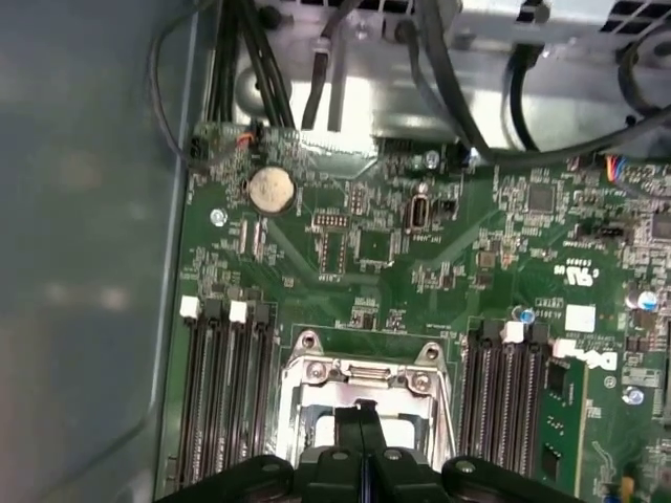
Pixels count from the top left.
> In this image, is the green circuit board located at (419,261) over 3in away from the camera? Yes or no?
Yes
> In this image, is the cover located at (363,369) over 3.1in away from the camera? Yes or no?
Yes
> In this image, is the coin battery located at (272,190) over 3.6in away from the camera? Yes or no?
Yes
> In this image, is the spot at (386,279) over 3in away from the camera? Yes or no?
Yes
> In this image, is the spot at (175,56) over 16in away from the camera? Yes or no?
No
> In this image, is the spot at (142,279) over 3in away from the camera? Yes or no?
Yes
